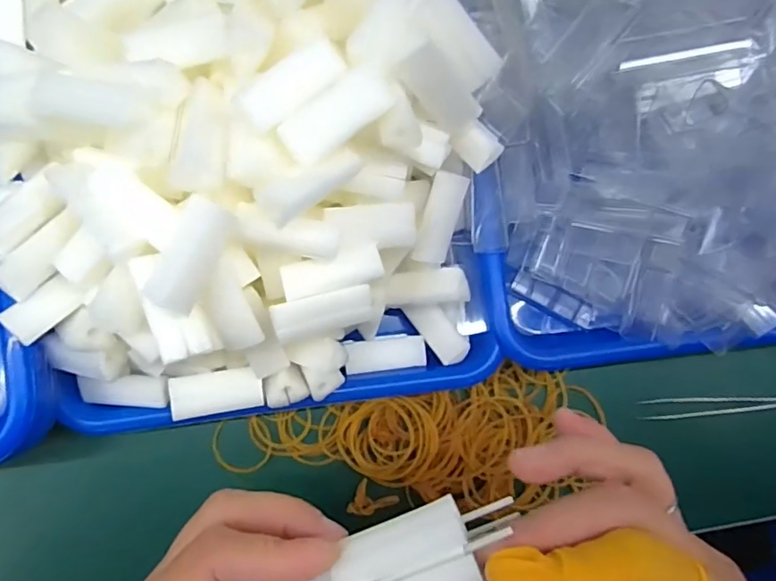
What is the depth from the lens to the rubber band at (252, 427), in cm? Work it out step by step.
Edge pixels: (211, 447), (272, 447)
Real size parallel to the image plane ~ 3.5 cm
Size in pixels = 272 - 211 = 61 px
Focal length ~ 550 px
Distance = focal length * real size / size in pixels = 550 * 3.5 / 61 = 31.6 cm
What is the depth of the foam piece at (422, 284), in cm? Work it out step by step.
Edge pixels: (385, 290), (468, 283)
Real size parallel to the image plane ~ 4.6 cm
Size in pixels = sqrt((468 - 385)**2 + (290 - 283)**2) = 83 px
Distance = focal length * real size / size in pixels = 550 * 4.6 / 83 = 30.5 cm
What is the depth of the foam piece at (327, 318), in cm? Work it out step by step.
Edge pixels: (273, 329), (372, 305)
Real size parallel to the image plane ~ 4.6 cm
Size in pixels = sqrt((372 - 273)**2 + (329 - 305)**2) = 102 px
Distance = focal length * real size / size in pixels = 550 * 4.6 / 102 = 24.8 cm
